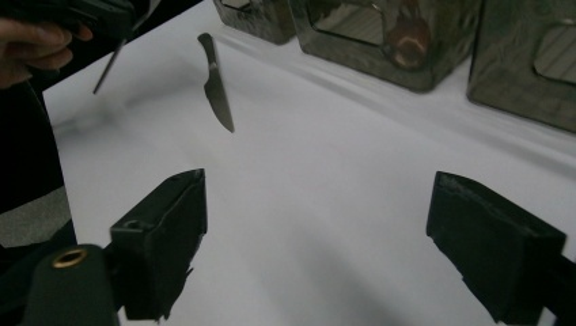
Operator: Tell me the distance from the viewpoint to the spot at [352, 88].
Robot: ~0.25 metres.
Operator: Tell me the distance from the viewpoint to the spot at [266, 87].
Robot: ~0.29 metres.
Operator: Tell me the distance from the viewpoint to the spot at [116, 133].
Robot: ~0.32 metres.
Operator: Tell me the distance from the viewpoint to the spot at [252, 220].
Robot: ~0.19 metres.
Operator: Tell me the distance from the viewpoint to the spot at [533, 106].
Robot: ~0.17 metres.
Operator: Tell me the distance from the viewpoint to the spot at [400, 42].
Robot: ~0.20 metres.
